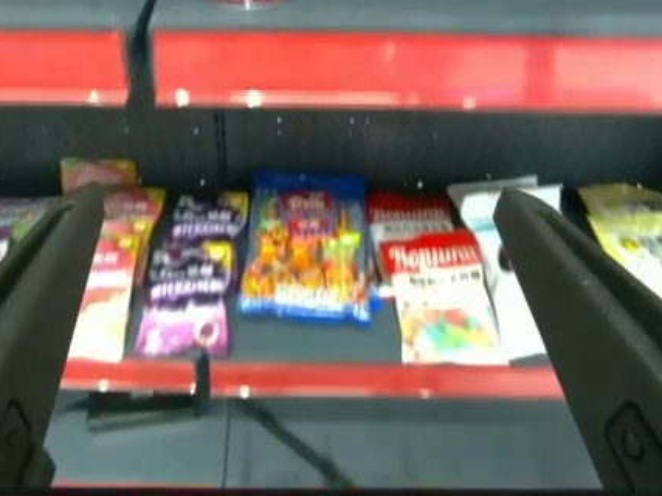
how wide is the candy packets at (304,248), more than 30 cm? No
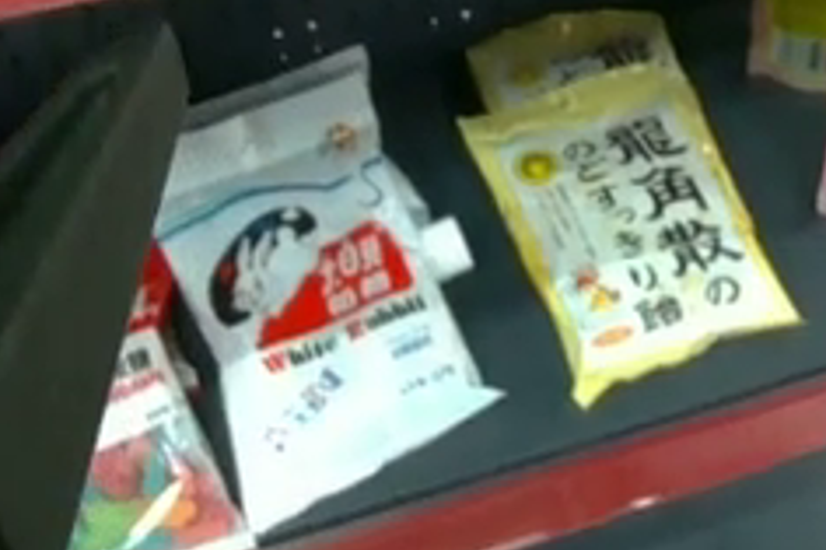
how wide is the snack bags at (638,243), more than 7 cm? Yes
